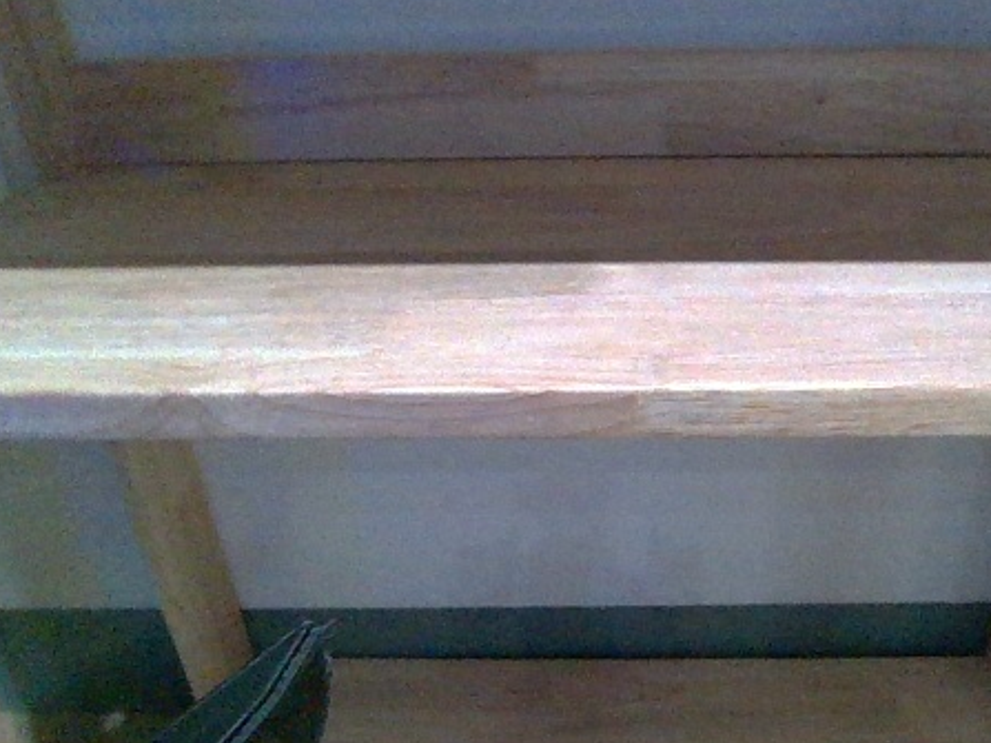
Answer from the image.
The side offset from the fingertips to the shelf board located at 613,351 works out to 0.008 m to the left.
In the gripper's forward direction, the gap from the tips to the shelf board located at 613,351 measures 0.192 m.
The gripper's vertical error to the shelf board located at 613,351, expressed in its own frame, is 0.045 m down.
